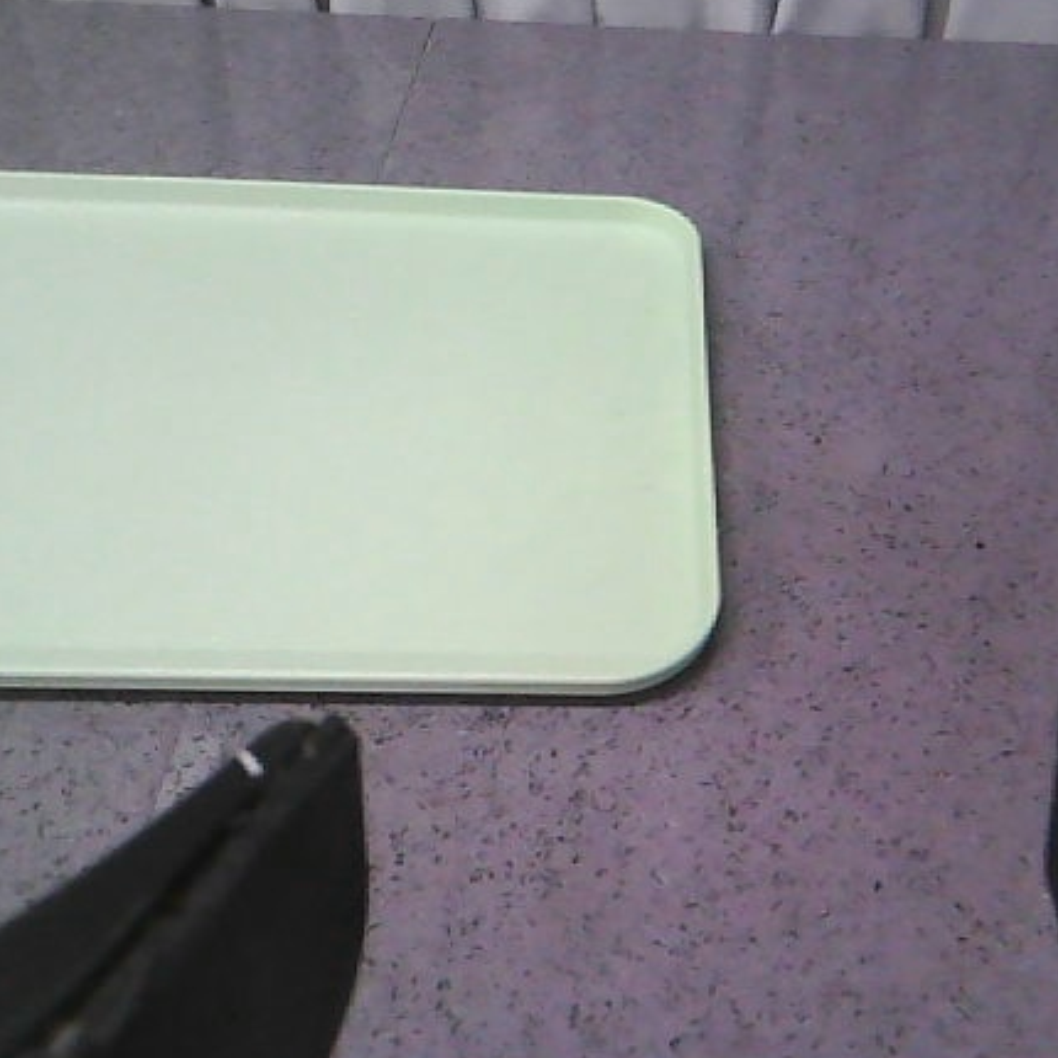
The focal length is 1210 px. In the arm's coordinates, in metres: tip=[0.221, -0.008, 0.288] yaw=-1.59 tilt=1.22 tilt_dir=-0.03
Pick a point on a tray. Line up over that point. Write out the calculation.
Tray: at (237, 434)
Where the gripper would land: below the picture
Error right in the picture ~ -0.150 m
Error up in the picture ~ 0.253 m
Picture right, in the arm's axes = (cos(yaw), sin(yaw)) = (cos(-1.59), sin(-1.59)) = (-0.019, -1.000)
Picture up, in the arm's axes = (-sin(yaw), cos(yaw)) = (1.000, -0.019)
Move = error right * picture right + error up * picture up = -0.150 * (-0.019, -1.000) + 0.253 * (1.000, -0.019) = (0.256, 0.145) m
Goal = tip + move = (0.221, -0.008) + (0.256, 0.145) = (0.477, 0.137) m
Length of the move = sqrt(0.256**2 + 0.145**2) = 0.294 m
Lined up before moving (within 0.02 m)? 0.294 >= 0.02, so no
